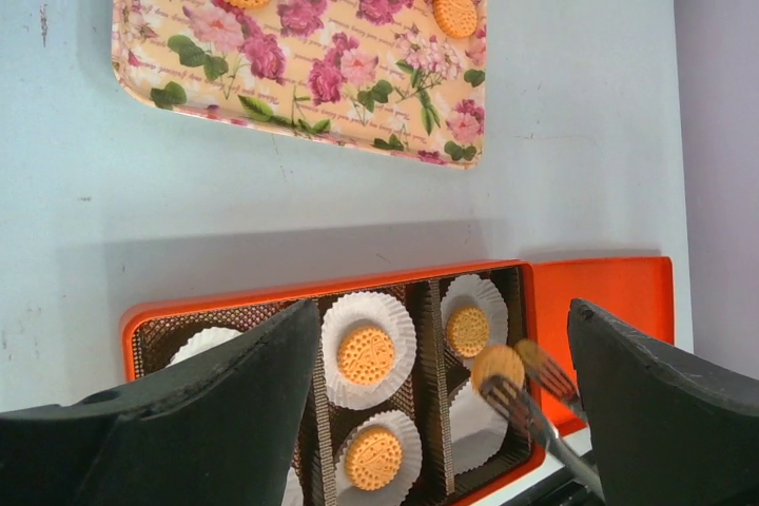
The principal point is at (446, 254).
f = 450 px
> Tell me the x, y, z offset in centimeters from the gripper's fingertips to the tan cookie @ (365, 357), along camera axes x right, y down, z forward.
-6.5, 6.6, 21.7
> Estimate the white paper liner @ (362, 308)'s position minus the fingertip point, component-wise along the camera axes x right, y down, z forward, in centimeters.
-6.7, 2.6, 21.5
